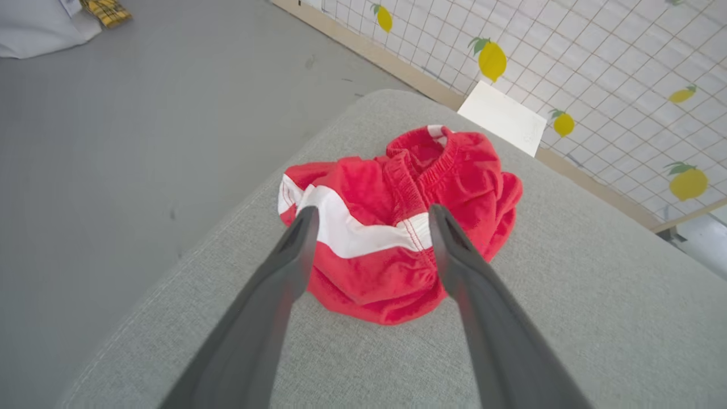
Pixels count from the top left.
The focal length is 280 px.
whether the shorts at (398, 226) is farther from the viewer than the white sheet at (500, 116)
No.
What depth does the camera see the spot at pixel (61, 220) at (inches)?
21.3 in.
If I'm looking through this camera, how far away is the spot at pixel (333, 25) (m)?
0.939 m.
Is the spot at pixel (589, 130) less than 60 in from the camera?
Yes.
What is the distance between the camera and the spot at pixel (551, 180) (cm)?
33.5 cm.
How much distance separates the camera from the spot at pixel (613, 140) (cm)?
69.6 cm.
